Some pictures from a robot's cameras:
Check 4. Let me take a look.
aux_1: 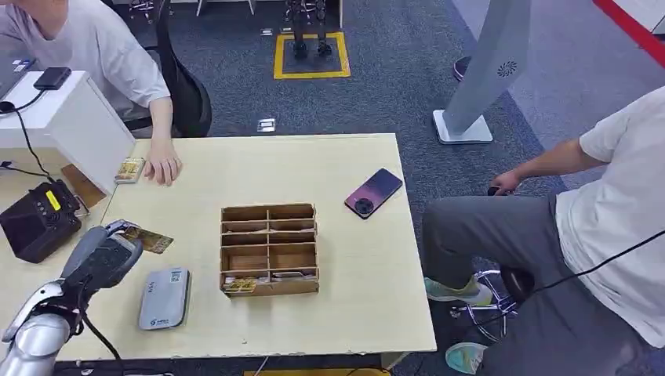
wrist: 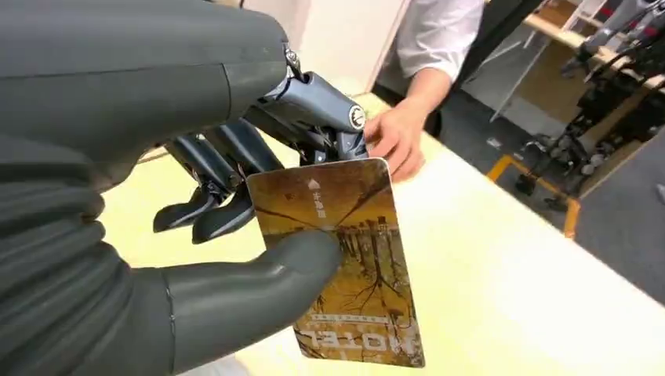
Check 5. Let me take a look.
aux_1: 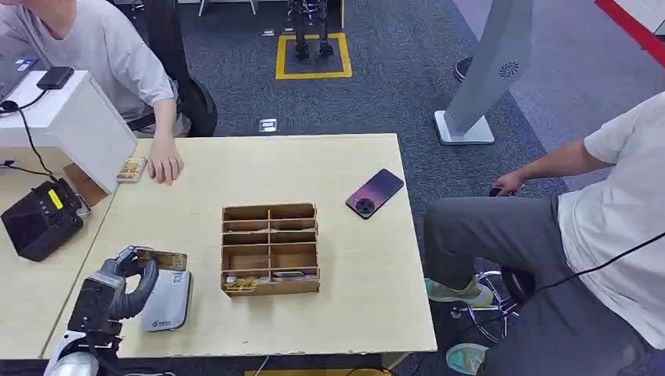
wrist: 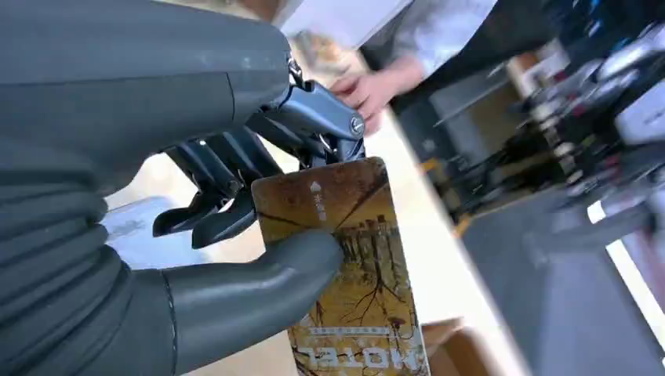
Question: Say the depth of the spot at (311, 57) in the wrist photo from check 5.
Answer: 45.5 cm

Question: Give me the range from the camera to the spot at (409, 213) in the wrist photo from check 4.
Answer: 42.4 cm

